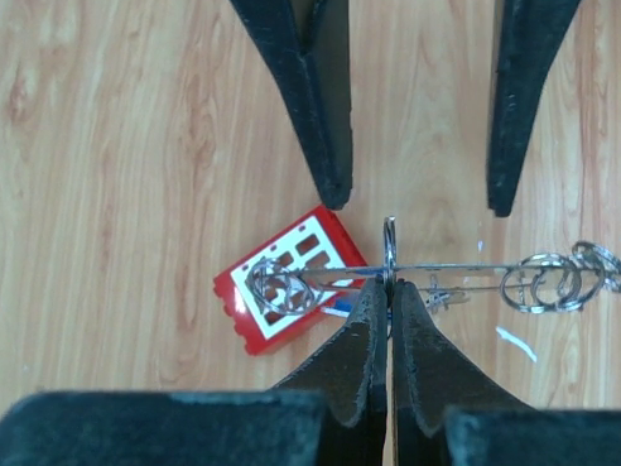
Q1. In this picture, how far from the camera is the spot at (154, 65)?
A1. About 49 centimeters

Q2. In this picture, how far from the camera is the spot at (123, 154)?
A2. About 49 centimeters

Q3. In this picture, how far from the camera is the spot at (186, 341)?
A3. About 44 centimeters

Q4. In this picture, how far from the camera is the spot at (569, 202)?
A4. About 36 centimeters

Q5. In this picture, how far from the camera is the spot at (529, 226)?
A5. About 36 centimeters

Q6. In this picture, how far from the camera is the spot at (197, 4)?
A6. About 49 centimeters

